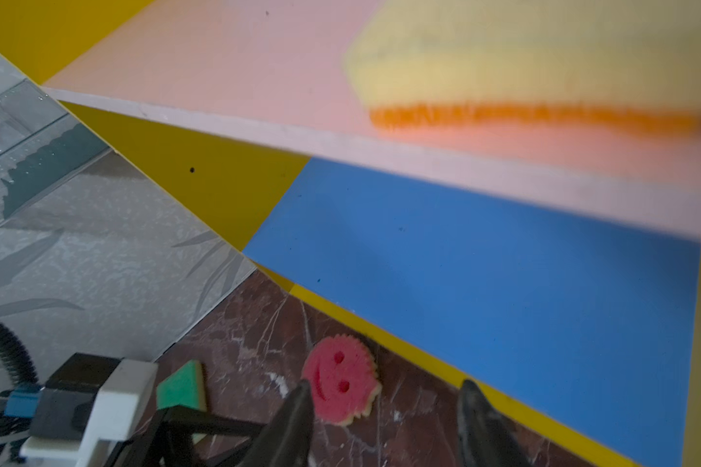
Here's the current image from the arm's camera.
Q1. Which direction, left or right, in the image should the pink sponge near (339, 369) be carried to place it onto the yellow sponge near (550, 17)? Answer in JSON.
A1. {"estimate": "right"}

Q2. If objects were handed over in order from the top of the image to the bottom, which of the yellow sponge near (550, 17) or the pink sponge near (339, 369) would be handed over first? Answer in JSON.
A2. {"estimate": "the yellow sponge"}

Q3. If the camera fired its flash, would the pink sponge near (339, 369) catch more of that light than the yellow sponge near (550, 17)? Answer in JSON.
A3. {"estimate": "no"}

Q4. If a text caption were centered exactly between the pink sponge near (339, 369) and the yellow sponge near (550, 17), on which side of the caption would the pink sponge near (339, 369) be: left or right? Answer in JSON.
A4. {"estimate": "left"}

